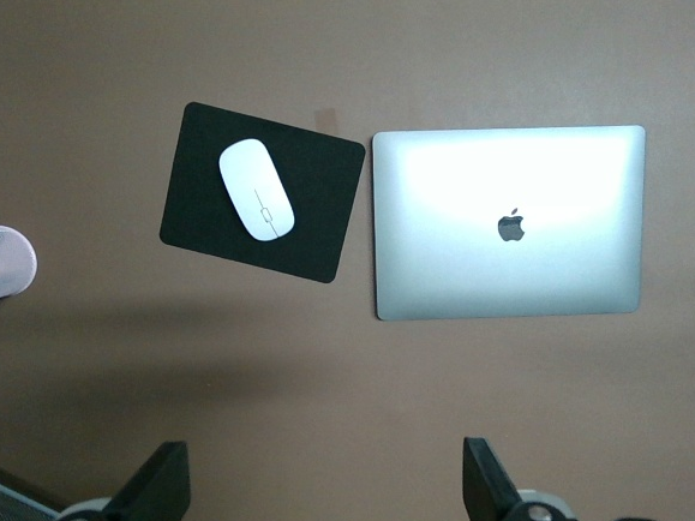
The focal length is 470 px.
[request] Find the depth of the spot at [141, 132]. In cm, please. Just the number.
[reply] 52.4
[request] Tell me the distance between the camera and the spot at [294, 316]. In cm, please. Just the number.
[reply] 54.0
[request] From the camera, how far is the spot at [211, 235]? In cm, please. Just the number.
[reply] 53.2
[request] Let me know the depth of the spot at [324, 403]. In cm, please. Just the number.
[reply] 54.9
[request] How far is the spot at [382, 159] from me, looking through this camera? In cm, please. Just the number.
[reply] 51.6
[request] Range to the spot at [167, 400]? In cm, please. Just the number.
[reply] 55.2
